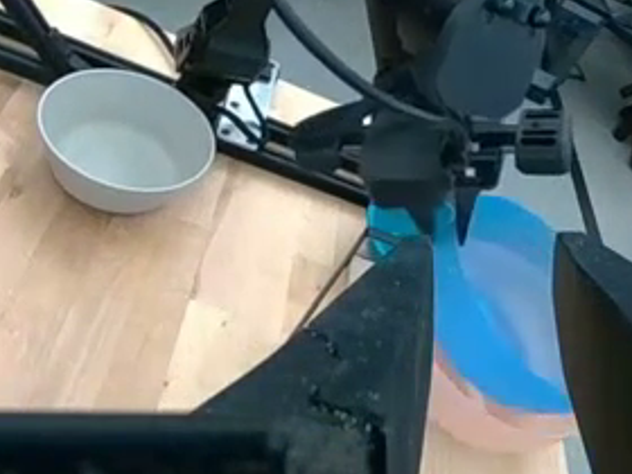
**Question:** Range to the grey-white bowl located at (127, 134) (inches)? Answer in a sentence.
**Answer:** It's about 31.0in away.

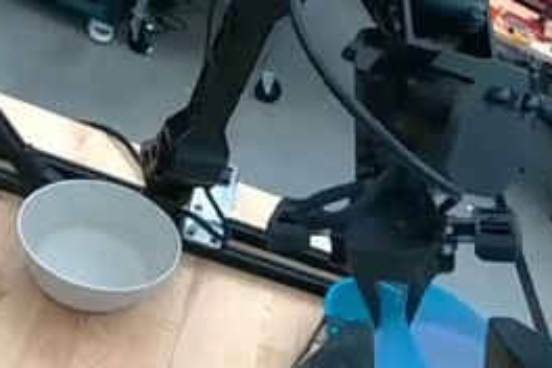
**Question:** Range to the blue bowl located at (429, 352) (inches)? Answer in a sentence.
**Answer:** It's about 24.1in away.

